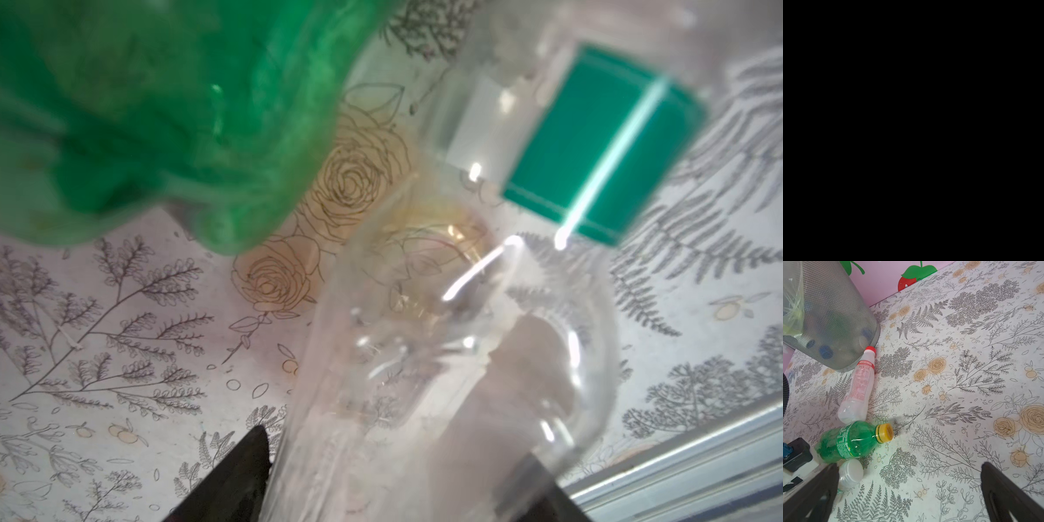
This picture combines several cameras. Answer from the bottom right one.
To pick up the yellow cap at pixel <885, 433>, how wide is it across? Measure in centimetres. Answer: 3.1 centimetres
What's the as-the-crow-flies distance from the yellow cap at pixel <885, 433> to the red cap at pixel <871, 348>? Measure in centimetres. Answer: 24.9 centimetres
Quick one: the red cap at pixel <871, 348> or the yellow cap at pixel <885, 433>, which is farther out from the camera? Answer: The red cap
